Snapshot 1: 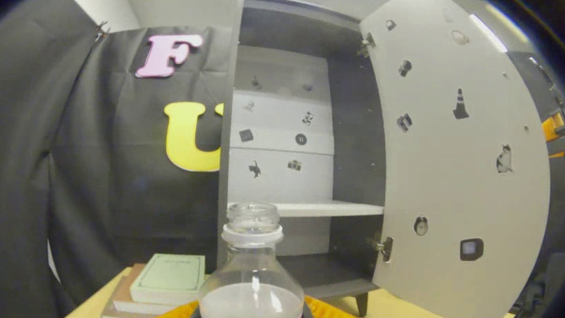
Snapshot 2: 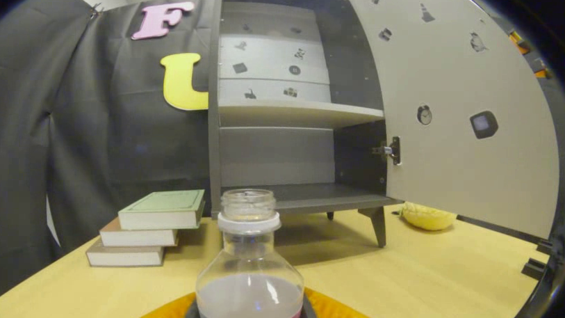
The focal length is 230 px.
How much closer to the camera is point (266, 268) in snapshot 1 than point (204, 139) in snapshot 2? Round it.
70 cm.
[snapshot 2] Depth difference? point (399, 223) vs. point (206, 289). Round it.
58 cm.
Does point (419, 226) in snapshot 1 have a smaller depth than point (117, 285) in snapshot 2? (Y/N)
N.
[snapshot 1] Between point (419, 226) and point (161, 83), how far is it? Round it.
109 cm.
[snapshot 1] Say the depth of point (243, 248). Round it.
9 cm.
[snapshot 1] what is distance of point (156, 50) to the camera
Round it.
88 cm.
